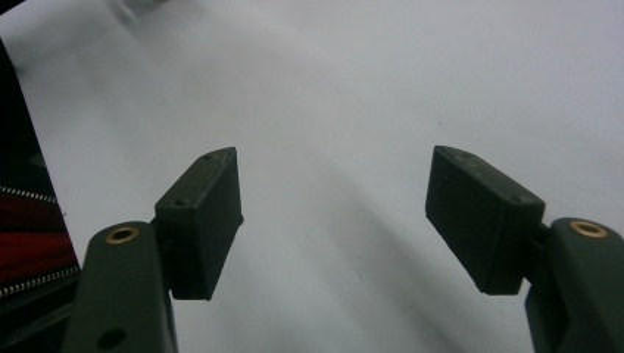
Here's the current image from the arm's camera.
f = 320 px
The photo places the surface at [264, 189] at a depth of 167 mm.
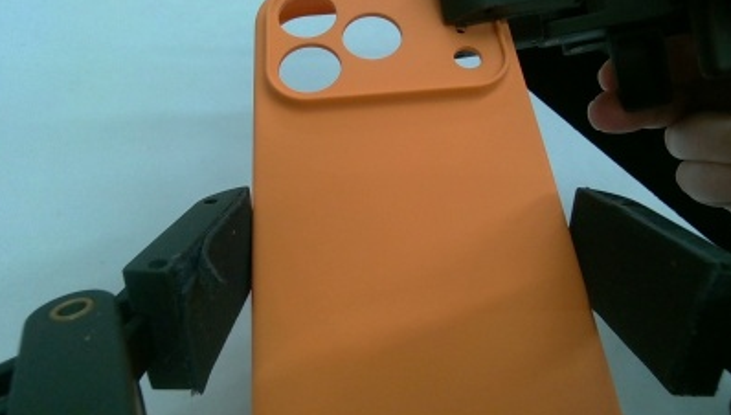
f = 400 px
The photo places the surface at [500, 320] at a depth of 77 mm.
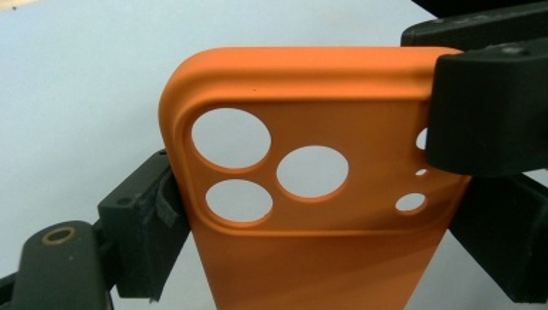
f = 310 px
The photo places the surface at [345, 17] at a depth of 360 mm.
